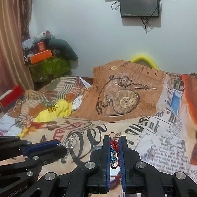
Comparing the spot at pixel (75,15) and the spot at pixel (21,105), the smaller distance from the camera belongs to the spot at pixel (21,105).
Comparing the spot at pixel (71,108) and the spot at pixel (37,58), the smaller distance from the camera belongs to the spot at pixel (71,108).
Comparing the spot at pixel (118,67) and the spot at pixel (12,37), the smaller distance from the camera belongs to the spot at pixel (118,67).
